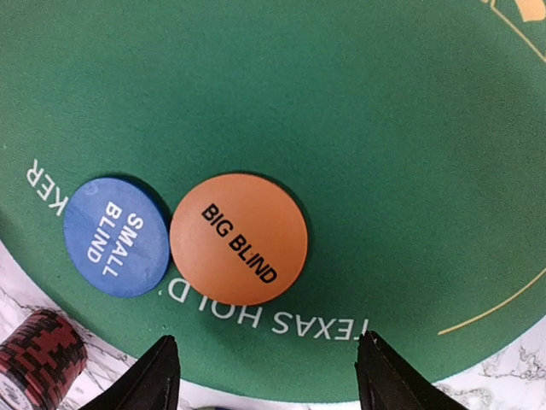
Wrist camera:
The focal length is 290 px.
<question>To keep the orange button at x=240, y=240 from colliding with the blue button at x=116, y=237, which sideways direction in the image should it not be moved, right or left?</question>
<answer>left</answer>
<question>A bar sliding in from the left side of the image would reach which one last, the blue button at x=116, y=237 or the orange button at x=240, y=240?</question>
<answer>the orange button</answer>
